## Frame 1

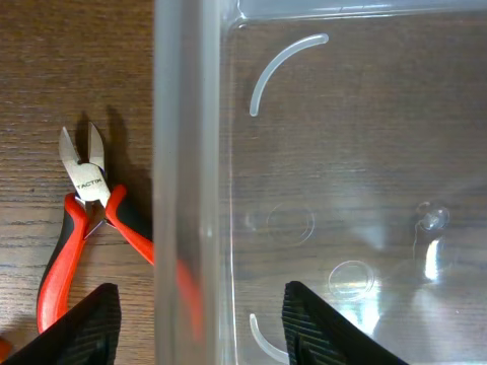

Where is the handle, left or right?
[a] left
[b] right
a
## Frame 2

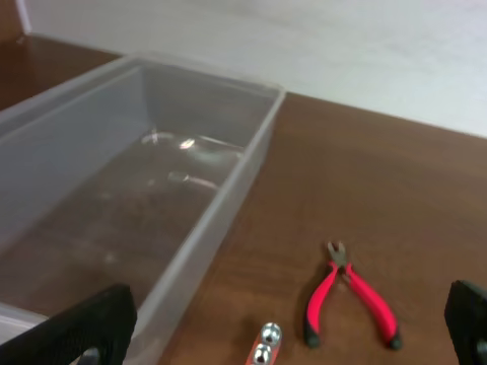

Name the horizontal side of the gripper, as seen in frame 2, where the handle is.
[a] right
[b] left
a
